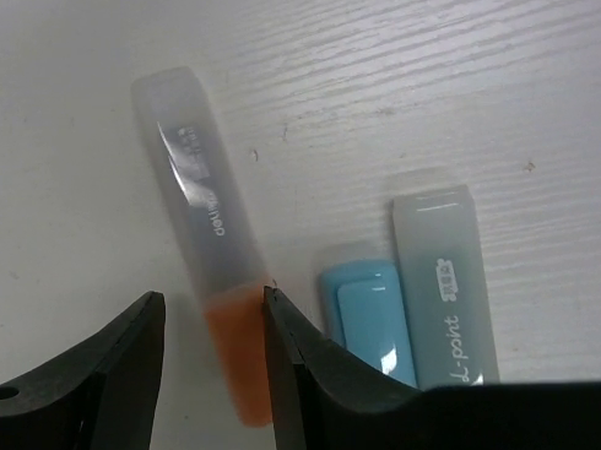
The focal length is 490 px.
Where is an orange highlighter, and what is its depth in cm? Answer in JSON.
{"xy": [180, 133], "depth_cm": 16.5}
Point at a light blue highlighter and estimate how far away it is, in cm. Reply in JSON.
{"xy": [359, 289], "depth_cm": 14.5}
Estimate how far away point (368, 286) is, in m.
0.144
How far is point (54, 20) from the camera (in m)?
0.169
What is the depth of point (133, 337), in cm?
10.3
